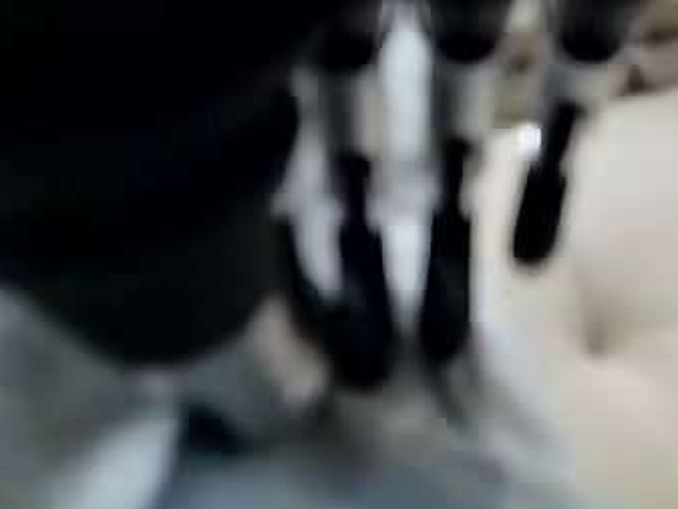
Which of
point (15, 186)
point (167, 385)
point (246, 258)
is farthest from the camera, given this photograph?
point (167, 385)

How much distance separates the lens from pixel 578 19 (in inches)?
3.52

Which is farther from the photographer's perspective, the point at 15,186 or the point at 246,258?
the point at 246,258

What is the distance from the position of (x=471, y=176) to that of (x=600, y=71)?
0.029 m

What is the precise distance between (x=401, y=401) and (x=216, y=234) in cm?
6.6

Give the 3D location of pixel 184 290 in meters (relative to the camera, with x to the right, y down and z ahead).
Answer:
(-0.020, 0.005, 0.088)

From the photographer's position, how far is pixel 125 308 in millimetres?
89

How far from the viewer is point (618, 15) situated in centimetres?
8.8

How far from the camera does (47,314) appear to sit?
0.094m

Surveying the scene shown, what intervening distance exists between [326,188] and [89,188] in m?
0.054

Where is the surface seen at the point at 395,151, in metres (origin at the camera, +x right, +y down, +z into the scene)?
(0.012, -0.022, 0.137)

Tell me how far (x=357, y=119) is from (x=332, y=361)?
4.7 centimetres

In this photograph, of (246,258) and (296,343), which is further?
(296,343)

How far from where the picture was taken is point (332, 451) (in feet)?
0.405

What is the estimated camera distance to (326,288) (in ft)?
0.396

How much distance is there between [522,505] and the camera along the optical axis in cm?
11.6

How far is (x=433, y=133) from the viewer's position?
115 millimetres

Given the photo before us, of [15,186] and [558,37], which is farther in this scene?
[558,37]

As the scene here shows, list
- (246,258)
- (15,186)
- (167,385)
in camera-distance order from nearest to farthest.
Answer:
1. (15,186)
2. (246,258)
3. (167,385)

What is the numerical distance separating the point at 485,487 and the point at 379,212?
5.7cm

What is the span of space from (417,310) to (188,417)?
48 mm

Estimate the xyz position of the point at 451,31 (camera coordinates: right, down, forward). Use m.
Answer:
(0.017, -0.033, 0.095)

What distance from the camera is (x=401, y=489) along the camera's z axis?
0.387 feet
